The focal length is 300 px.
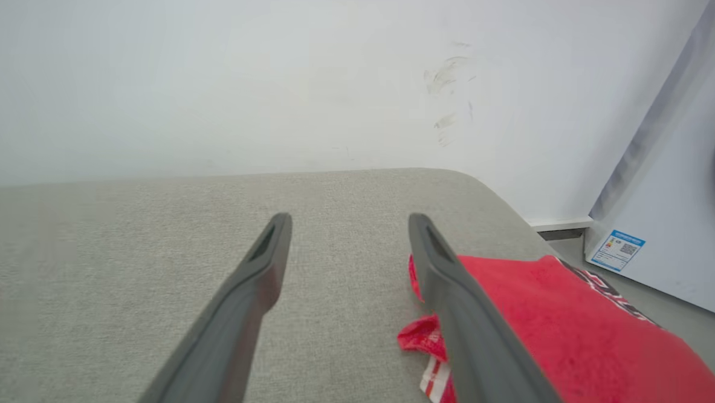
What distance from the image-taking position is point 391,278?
27.1 cm

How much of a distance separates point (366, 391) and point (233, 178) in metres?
0.332

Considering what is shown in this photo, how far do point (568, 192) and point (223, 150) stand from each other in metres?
0.851

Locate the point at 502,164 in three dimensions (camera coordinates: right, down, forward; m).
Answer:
(0.339, -0.086, 0.702)

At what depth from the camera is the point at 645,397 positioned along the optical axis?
168 mm

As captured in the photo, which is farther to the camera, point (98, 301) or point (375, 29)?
point (375, 29)

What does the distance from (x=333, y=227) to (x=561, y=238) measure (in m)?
0.783

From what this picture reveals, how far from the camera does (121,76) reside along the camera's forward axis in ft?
1.518

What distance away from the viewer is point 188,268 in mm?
259

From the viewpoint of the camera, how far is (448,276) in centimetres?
7.9

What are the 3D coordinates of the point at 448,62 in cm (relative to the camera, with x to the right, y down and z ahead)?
(17.0, -26.0, 55.6)

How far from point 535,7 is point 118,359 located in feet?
2.459

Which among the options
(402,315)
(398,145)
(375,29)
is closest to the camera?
(402,315)

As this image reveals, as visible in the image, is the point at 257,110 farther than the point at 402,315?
Yes

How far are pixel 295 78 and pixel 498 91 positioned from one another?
0.404 m

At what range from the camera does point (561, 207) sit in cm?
81.5

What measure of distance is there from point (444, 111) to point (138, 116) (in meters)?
0.573

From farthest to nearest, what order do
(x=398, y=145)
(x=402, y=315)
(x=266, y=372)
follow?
(x=398, y=145) > (x=402, y=315) > (x=266, y=372)

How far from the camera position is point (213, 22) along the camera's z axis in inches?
17.79

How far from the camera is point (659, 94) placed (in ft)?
2.227

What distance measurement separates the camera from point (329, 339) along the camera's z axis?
218 mm

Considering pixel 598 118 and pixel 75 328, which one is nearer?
pixel 75 328

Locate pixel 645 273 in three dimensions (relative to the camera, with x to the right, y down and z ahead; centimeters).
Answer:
(66.5, 16.5, 67.3)
